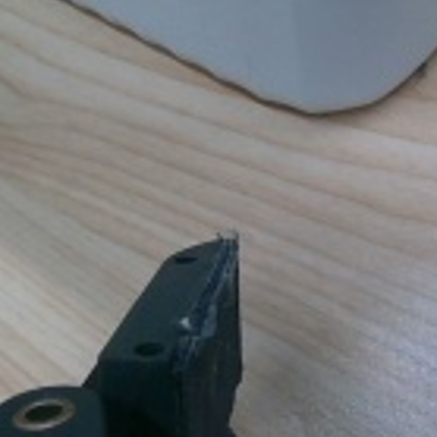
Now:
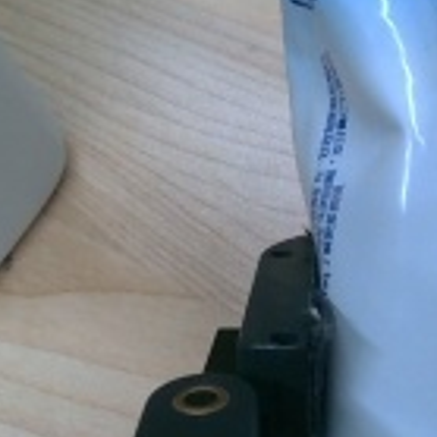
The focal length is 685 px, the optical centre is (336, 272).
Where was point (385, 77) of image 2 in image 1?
out of view
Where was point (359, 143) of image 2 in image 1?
out of view
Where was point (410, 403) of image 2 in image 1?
out of view
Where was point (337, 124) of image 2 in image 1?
out of view
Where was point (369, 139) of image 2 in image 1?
out of view
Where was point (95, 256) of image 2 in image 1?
out of view
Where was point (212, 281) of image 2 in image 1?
out of view
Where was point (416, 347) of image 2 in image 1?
out of view
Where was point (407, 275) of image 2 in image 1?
out of view
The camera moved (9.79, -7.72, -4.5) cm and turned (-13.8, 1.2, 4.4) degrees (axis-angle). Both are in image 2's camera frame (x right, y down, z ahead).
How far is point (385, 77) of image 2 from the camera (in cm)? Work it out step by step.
Match in image 1: out of view, so can't triangulate
Depth ≈ 8.1 cm
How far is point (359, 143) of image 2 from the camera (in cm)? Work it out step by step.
Match in image 1: out of view, so can't triangulate
Depth ≈ 8.5 cm
